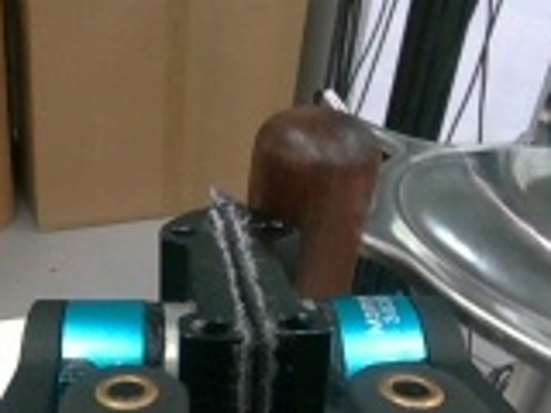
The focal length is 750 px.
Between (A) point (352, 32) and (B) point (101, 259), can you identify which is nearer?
(A) point (352, 32)

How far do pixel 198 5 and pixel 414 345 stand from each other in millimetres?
1868

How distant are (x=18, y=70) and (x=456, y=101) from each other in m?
1.286

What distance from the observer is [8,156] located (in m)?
1.888

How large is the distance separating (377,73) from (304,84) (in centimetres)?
73.3

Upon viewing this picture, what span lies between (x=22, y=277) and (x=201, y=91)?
2.219 ft

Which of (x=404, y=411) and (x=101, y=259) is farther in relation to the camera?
(x=101, y=259)

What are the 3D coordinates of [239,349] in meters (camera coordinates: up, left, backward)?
(-0.015, 0.004, -0.081)

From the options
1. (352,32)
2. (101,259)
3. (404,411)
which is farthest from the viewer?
(101,259)

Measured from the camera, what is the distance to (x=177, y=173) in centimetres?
207.8

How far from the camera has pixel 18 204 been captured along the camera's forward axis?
202.6 cm

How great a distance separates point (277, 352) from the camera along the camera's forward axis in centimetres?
8.2

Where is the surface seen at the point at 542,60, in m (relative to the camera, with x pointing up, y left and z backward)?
(0.449, -0.806, -2.507)

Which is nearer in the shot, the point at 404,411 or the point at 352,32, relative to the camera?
the point at 404,411

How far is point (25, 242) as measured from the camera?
6.212ft

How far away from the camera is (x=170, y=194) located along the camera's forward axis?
2.097 metres

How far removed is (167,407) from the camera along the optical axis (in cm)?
6.5

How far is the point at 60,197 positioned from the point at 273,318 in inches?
75.75

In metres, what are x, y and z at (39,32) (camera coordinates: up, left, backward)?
(0.407, 0.549, -1.698)

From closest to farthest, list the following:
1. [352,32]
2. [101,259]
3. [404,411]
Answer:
[404,411] < [352,32] < [101,259]

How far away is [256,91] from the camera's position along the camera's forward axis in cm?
208.7

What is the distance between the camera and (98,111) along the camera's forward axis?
1864 millimetres

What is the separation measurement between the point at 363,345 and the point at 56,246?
1908 mm
